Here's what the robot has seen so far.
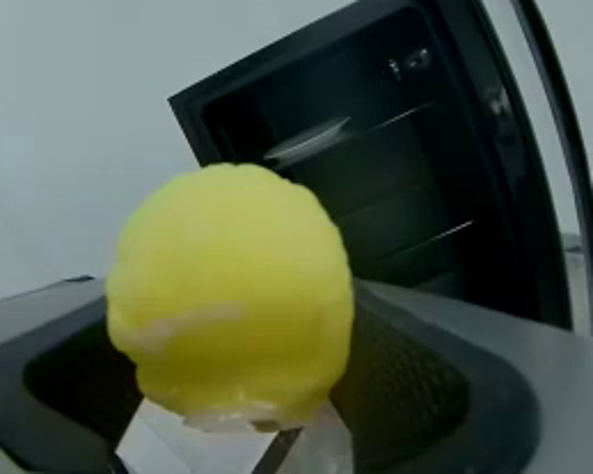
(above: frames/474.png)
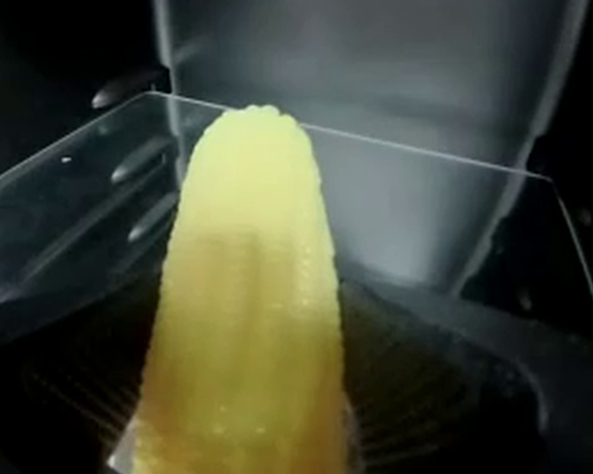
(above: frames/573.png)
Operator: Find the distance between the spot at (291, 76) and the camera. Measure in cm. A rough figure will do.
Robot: The camera is 22 cm from the spot at (291, 76).
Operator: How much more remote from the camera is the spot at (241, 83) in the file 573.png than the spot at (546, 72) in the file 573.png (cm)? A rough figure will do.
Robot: The spot at (241, 83) in the file 573.png sits 7 cm further back.
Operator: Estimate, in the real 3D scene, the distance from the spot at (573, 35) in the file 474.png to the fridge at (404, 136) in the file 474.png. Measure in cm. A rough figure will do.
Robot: Close to 63 cm.
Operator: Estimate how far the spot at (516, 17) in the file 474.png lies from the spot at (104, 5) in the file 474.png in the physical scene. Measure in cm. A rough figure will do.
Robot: Estimated: 100 cm.
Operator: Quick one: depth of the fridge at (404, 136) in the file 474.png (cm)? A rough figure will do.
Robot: It's about 70 cm away.
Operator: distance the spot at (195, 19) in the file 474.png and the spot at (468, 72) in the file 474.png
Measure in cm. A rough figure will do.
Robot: About 95 cm apart.
